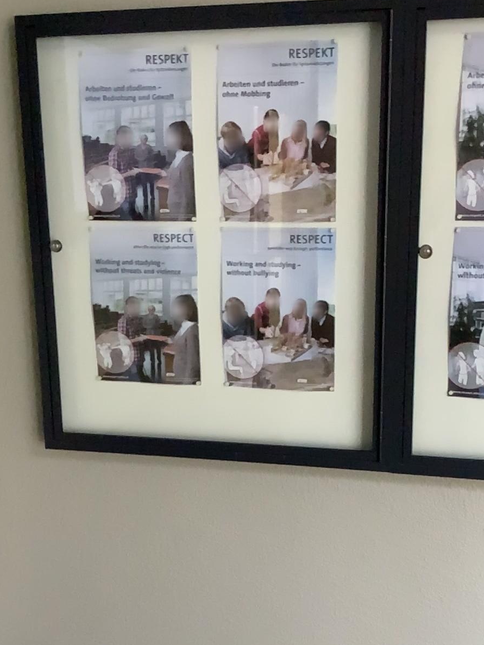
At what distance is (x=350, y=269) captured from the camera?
217cm

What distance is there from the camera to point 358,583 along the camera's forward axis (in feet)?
7.55

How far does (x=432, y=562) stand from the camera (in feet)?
7.35

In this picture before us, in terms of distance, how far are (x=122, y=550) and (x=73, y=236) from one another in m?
0.89

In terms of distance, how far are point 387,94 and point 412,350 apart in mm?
609

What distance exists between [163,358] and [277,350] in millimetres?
315

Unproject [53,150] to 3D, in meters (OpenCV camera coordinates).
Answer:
(-0.48, -0.44, 2.29)

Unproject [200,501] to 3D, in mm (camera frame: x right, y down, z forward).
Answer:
(-116, 493, 2390)

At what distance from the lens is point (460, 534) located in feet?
7.25

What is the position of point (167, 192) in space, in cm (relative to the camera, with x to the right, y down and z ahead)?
(-19, -33, 226)

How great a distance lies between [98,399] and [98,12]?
1.00m

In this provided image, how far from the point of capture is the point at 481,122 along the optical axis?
2.02 metres

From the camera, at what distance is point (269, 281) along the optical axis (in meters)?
2.23

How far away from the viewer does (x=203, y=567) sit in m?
2.42

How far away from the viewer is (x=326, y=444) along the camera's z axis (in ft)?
7.42

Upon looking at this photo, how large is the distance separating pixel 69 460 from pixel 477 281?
1220 millimetres

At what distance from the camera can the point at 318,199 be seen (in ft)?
7.09
